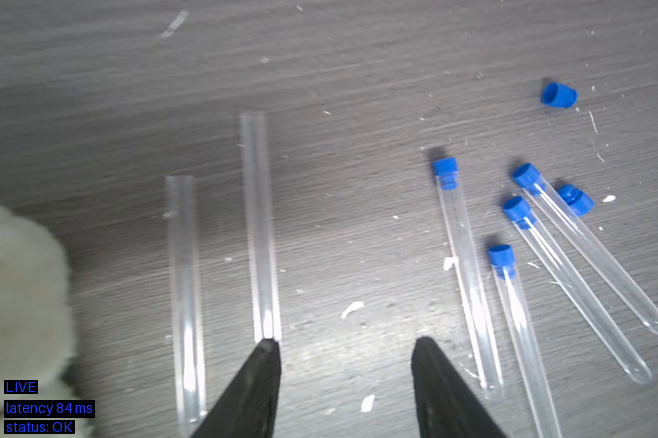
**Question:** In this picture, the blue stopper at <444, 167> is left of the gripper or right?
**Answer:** right

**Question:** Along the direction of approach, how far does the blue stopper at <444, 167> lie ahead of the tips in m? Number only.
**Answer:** 0.123

